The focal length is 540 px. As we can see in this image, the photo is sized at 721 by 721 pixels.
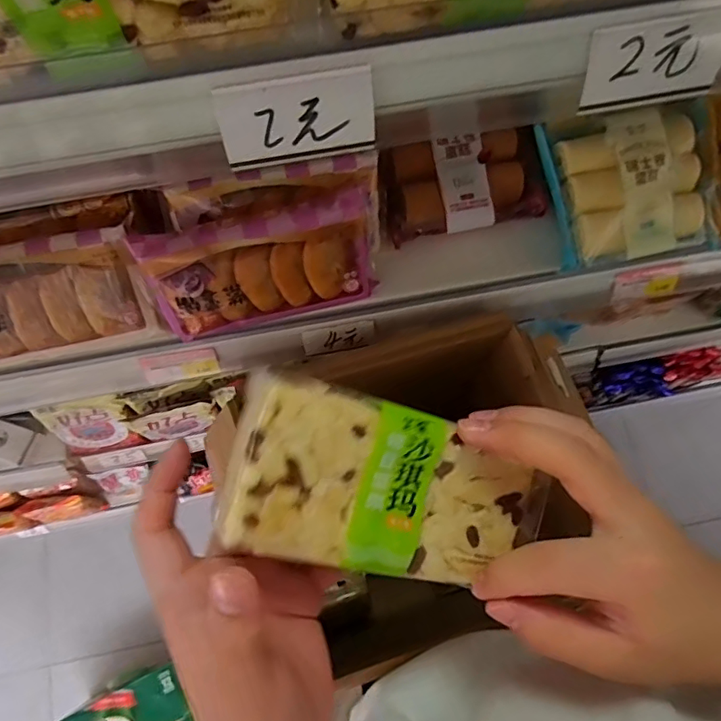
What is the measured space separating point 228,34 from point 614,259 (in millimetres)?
410

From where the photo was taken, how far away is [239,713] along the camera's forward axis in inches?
8.20

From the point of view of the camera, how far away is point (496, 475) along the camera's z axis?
10.78 inches

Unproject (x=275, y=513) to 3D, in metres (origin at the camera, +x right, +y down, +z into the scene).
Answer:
(-0.037, 0.067, 0.237)

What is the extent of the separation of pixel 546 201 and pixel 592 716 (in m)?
0.420

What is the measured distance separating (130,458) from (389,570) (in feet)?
2.351

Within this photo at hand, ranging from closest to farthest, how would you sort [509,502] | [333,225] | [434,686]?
1. [509,502]
2. [434,686]
3. [333,225]

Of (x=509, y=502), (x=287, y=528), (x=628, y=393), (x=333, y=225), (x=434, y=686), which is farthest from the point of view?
(x=628, y=393)

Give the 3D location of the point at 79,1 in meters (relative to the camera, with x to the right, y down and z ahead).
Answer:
(-0.098, -0.125, 0.188)

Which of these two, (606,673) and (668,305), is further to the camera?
(668,305)

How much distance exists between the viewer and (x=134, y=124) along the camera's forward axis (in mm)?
223

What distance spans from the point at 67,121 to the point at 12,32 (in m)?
0.034

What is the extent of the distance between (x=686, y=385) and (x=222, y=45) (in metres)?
1.283

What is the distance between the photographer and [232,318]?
1.570ft

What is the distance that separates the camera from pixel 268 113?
0.240 metres

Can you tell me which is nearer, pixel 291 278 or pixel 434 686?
pixel 434 686

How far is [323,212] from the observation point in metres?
0.438

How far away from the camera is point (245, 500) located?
23.2 centimetres

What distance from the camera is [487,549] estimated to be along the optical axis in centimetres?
27.5

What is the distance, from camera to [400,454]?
0.828ft

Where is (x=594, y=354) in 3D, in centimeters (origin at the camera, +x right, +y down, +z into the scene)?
(40.5, -1.1, 93.8)

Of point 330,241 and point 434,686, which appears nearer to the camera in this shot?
point 434,686
